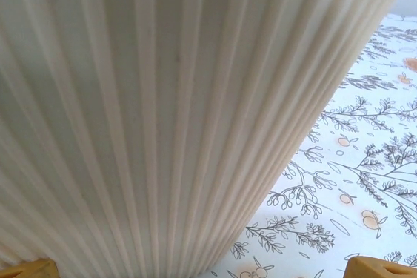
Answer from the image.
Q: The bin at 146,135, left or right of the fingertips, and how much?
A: 0.5 in to the left.
